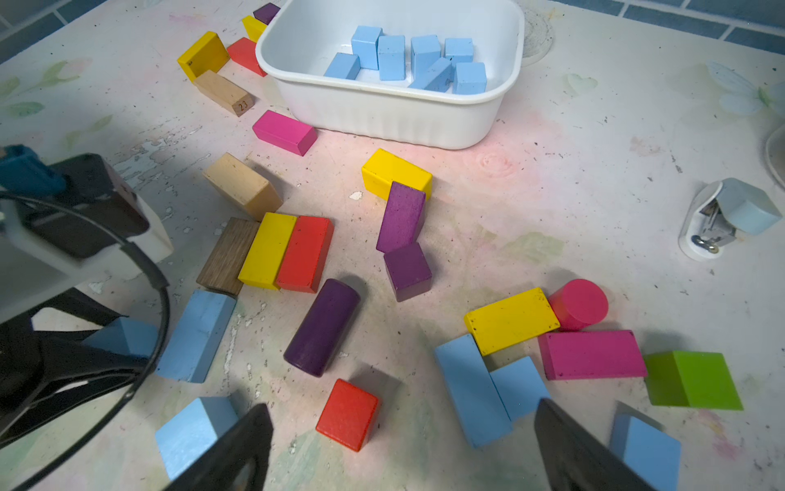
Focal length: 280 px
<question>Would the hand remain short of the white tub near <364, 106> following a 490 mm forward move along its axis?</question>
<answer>No.</answer>
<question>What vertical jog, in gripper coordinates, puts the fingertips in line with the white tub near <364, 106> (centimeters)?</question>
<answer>8.8 cm up.</answer>
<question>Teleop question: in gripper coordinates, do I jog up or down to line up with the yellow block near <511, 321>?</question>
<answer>Down.</answer>
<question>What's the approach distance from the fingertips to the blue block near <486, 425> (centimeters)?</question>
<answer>About 4.7 cm.</answer>
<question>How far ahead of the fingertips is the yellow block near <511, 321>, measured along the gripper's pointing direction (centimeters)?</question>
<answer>About 9.4 cm.</answer>
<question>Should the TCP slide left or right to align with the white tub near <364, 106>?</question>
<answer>Left.</answer>
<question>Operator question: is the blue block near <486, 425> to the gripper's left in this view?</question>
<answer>No.</answer>
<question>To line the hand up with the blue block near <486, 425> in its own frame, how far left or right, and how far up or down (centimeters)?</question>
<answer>5.5 cm to the right, 7.6 cm down.</answer>
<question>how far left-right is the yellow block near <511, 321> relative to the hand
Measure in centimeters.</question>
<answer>8.0 cm to the right.</answer>
